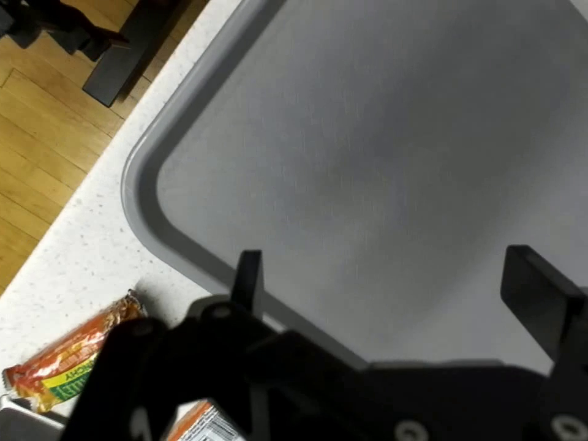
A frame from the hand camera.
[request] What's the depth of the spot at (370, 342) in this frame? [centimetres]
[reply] About 37.1 cm.
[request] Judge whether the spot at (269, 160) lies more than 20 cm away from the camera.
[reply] Yes.
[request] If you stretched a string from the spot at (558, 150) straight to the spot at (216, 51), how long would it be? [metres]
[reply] About 0.258 m.
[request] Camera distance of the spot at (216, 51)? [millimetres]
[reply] About 279 mm.
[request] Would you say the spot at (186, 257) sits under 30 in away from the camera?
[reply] Yes.
